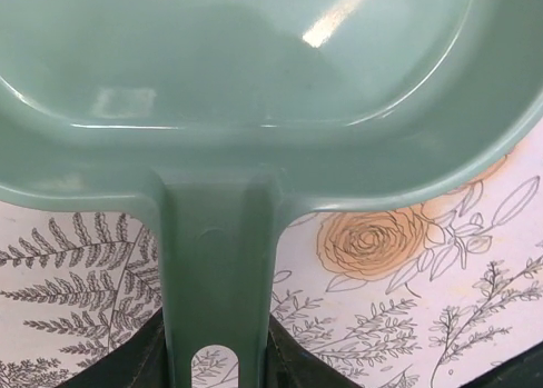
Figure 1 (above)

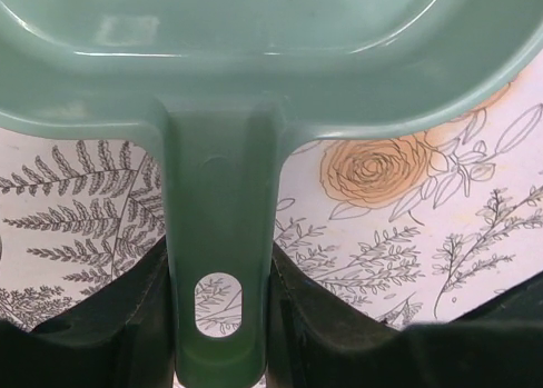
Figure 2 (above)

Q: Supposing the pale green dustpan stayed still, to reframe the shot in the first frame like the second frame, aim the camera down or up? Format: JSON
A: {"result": "down"}
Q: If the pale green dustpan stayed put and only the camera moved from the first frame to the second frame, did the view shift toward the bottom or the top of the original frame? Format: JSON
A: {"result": "the bottom"}
